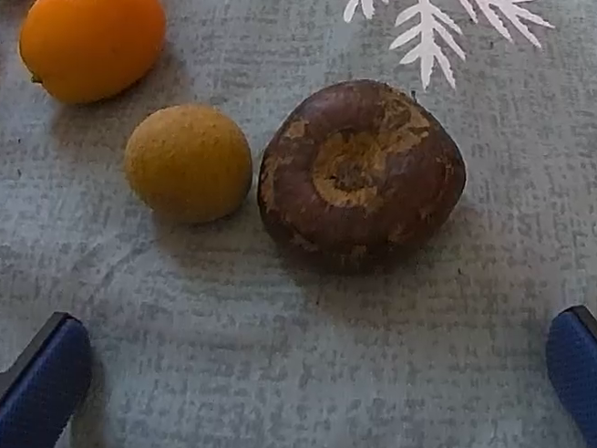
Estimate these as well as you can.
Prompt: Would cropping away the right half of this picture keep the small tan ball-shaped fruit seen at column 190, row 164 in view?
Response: yes

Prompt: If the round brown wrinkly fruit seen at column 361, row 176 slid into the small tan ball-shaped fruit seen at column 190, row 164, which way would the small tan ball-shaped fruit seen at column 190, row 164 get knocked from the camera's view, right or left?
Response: left

